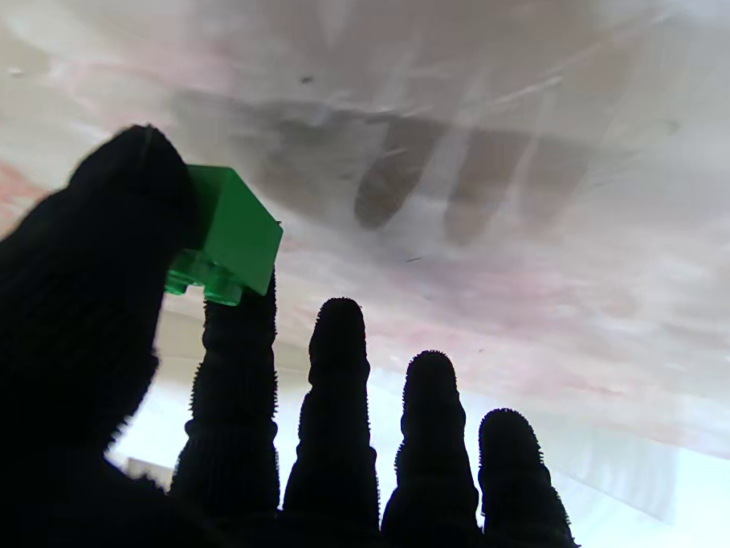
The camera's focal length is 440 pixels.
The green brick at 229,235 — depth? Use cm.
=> 9.9
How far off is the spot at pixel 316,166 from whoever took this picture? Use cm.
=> 12.4
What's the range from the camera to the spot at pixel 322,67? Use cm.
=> 9.0
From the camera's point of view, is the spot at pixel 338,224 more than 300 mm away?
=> nope
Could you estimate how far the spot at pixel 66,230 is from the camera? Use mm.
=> 58
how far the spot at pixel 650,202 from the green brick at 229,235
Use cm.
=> 9.8
